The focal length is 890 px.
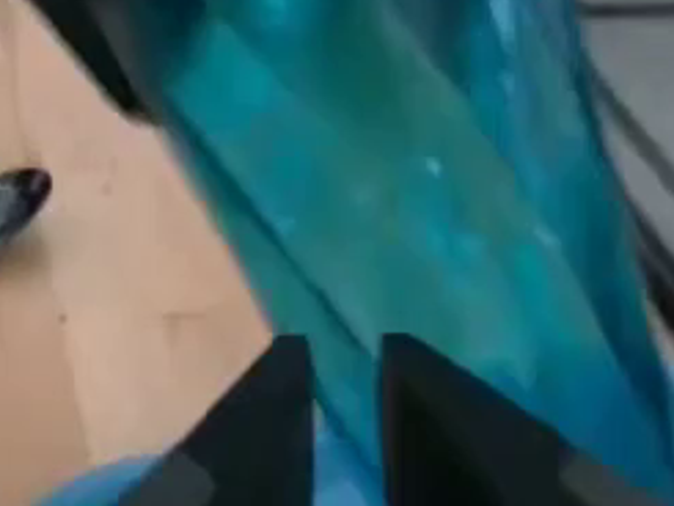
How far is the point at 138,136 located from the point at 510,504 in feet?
1.458

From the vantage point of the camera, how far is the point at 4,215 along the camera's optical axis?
400 mm

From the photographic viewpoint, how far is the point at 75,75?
1.664 ft

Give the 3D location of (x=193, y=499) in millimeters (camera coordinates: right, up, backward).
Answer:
(-11, -18, -64)

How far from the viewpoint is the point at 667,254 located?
488 millimetres

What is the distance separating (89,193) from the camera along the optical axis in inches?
17.61

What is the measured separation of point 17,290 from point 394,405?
340 mm

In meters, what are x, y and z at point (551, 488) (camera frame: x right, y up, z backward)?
(0.016, -0.018, -0.069)

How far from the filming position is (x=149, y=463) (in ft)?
1.100

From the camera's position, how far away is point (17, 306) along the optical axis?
39.3 cm

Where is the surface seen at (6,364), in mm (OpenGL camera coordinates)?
(-143, -48, -372)

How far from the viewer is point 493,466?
72mm

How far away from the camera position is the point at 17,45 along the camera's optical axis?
0.515 metres

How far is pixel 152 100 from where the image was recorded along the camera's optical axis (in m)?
0.178

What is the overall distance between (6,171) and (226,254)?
114 millimetres
